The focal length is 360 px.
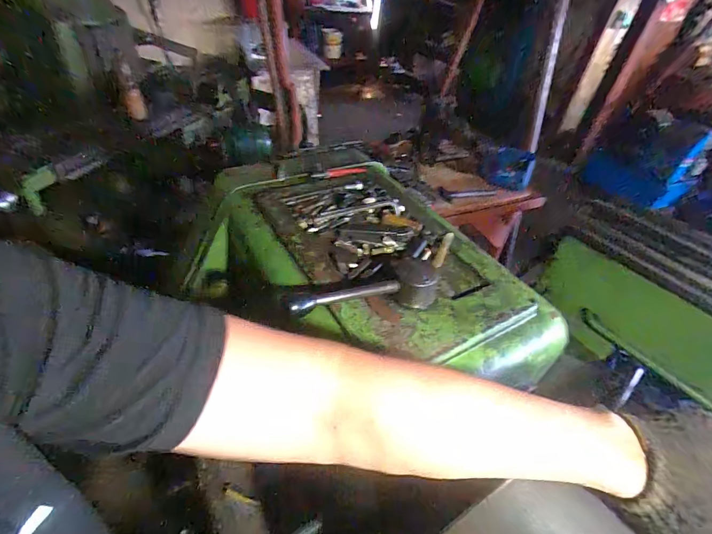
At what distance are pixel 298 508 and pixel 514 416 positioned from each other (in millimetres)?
542

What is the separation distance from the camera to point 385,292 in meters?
0.474

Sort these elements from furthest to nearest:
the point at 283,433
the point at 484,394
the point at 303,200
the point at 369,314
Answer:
the point at 303,200, the point at 369,314, the point at 484,394, the point at 283,433

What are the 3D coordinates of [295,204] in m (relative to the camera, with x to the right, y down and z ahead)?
(-0.114, -0.117, 0.672)

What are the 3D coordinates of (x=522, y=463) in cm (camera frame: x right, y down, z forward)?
(12.7, 14.9, 27.3)

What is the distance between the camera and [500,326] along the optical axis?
1.615 feet

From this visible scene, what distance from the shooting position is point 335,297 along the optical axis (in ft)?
1.475

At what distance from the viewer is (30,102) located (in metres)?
0.401

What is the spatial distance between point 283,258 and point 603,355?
4.720ft

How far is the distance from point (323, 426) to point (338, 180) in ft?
1.901

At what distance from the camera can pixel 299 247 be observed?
22.66 inches

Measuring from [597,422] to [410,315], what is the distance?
0.237 meters

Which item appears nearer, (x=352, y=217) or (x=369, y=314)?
(x=369, y=314)

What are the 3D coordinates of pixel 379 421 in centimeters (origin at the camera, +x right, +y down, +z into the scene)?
(1.7, 11.1, 25.7)

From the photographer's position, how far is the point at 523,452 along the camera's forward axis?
0.901ft

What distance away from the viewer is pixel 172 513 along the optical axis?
63.6cm

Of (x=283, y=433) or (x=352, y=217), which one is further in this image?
(x=352, y=217)

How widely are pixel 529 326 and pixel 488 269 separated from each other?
4.19 inches

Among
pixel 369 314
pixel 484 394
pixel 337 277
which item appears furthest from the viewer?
pixel 337 277

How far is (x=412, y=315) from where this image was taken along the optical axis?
485mm

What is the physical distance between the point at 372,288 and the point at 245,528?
0.500m

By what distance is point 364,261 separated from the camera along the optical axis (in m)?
0.564

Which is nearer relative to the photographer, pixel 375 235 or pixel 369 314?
pixel 369 314
